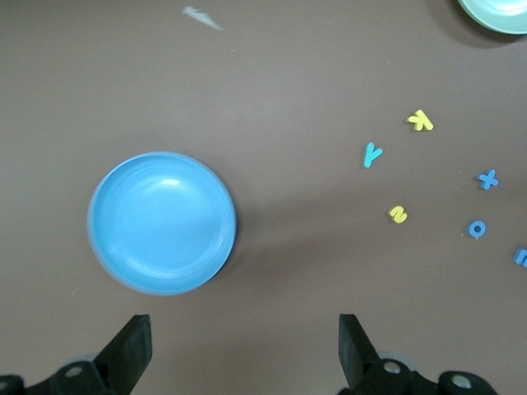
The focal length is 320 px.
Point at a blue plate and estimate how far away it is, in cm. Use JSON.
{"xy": [161, 216], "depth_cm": 44.9}
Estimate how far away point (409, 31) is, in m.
0.437
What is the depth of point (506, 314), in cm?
49.7
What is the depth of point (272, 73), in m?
0.437
